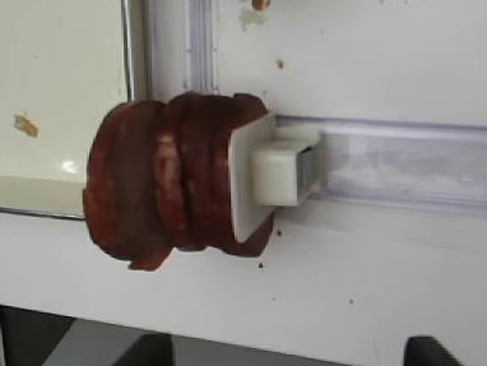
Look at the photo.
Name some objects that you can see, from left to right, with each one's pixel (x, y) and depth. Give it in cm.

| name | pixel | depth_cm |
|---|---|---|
| brown meat patty | [119, 195] | 20.3 |
| brown meat patty | [171, 195] | 21.5 |
| brown meat patty | [208, 115] | 21.7 |
| brown meat patty | [251, 109] | 22.6 |

